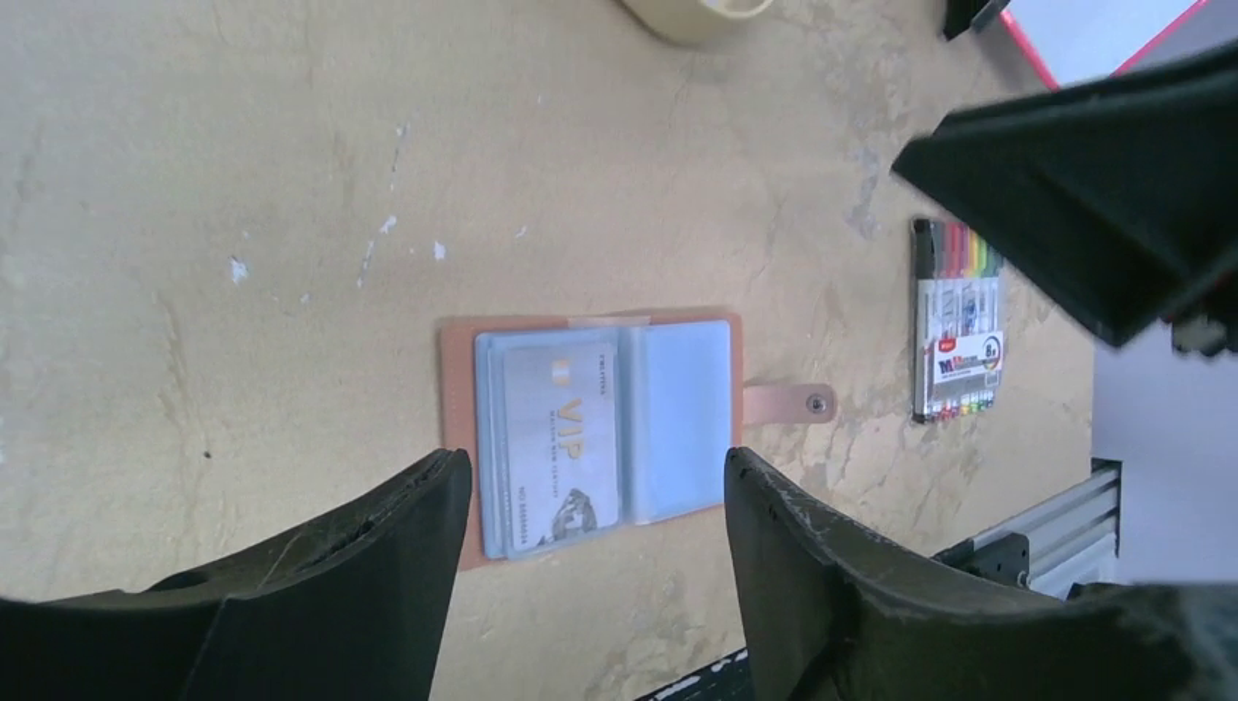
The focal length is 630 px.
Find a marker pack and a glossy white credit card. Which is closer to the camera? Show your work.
Marker pack: at (956, 262), depth ≈ 43.1 cm
Glossy white credit card: at (561, 427), depth ≈ 27.6 cm
Depths: 27.6 < 43.1
Closer to the camera: glossy white credit card
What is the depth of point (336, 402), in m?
0.235
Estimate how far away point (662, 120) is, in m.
0.308
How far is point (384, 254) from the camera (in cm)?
24.1
